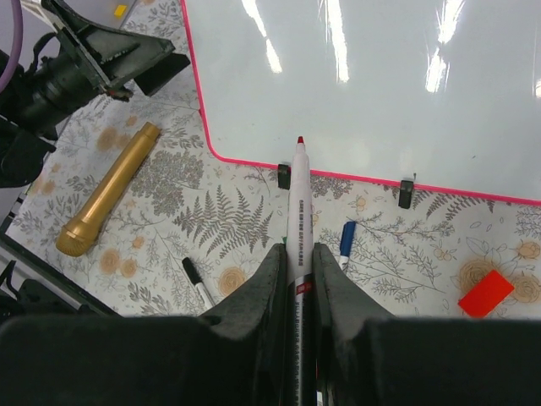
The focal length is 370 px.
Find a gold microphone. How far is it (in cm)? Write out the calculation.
Pixel: (80, 230)
Endpoints: (64, 253), (159, 131)
Size in pixels = √((159 - 64)² + (253 - 131)²) = 155 px
Real size ≈ 23.1 cm
Depth = focal length · real size / size in pixels = 370 · 23.1 / 155 = 55.1 cm
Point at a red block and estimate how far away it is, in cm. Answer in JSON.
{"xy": [491, 291], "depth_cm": 36.0}
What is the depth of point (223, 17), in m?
0.390
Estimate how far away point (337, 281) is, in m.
0.102
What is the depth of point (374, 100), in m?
0.375
